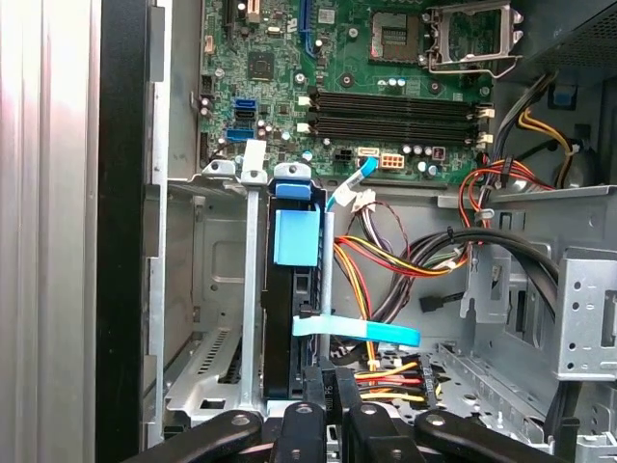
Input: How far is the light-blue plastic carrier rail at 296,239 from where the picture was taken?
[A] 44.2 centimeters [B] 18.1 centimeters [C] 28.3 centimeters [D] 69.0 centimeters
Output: [B] 18.1 centimeters
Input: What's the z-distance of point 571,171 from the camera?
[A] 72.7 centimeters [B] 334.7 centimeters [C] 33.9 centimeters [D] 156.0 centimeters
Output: [C] 33.9 centimeters
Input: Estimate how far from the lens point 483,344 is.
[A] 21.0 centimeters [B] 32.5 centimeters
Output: [B] 32.5 centimeters
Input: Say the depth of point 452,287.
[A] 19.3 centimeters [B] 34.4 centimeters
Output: [B] 34.4 centimeters
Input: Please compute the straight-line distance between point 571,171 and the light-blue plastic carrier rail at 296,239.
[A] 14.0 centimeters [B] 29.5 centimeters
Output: [B] 29.5 centimeters
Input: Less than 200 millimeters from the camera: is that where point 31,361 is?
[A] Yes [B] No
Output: [B] No
